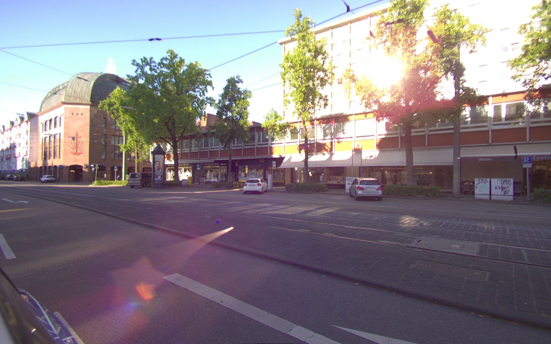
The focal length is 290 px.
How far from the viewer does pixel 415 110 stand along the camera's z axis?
70.6 feet

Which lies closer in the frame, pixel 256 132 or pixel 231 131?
pixel 231 131

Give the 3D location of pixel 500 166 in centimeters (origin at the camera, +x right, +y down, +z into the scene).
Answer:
(1898, -40, 2368)

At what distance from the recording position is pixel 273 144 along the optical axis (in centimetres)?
3624

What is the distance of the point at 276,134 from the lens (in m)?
29.4

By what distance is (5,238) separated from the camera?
6.46 meters

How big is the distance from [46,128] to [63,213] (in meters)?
75.0

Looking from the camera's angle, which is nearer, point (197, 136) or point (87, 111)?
point (197, 136)

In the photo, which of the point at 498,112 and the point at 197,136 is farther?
the point at 197,136

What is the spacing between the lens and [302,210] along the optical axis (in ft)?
36.8

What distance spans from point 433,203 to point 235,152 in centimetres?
2720

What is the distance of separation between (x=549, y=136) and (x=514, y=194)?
19.9 feet

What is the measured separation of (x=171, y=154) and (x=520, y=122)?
146 ft

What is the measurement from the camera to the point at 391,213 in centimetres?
1044

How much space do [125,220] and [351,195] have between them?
17.6 m

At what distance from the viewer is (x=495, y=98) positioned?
884 inches

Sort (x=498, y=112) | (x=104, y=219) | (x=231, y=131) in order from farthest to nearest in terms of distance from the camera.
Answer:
(x=231, y=131) > (x=498, y=112) > (x=104, y=219)

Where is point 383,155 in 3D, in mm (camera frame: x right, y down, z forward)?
(10728, -1450, 27421)

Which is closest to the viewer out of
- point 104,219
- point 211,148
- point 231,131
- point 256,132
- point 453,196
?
point 104,219

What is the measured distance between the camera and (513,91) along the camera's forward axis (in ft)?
71.4

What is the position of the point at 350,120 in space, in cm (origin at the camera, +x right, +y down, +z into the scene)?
(827, -517, 2999)

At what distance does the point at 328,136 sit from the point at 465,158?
13.2 metres

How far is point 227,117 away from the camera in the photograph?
3452 cm
